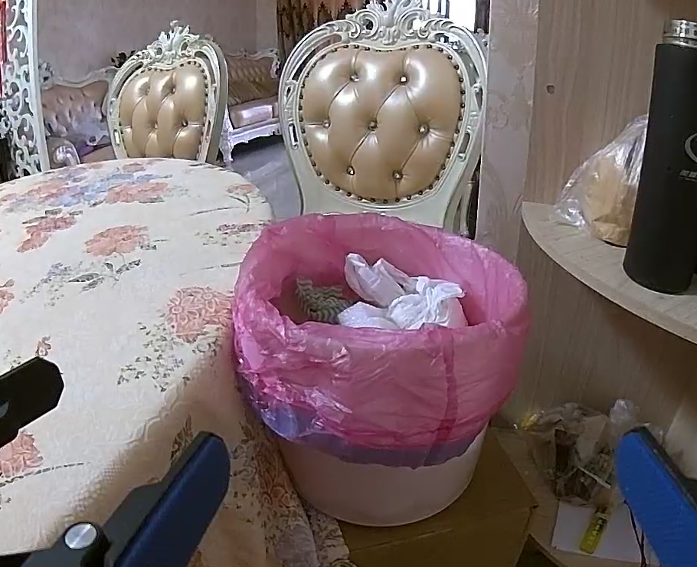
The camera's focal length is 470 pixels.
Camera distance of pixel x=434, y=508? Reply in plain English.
The distance from the camera to pixel x=434, y=508 is 39.2 centimeters.
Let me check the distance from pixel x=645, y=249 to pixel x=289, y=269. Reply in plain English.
The vector from pixel x=645, y=249 to pixel x=289, y=269 has a length of 30.7 centimeters.
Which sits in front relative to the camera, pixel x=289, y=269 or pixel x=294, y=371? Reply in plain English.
Measured from the camera, the closer of pixel x=289, y=269 and pixel x=294, y=371 is pixel x=294, y=371.
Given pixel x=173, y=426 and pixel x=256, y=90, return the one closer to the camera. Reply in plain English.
Between pixel x=256, y=90 and pixel x=173, y=426, the nearer to the camera turns out to be pixel x=173, y=426.
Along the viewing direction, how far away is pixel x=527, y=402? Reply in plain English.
Seen from the camera, pixel x=527, y=402 lies at a depth of 62.8 centimeters.
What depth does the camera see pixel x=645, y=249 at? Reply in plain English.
The camera is separated from pixel x=645, y=249 by 31.8 centimeters.
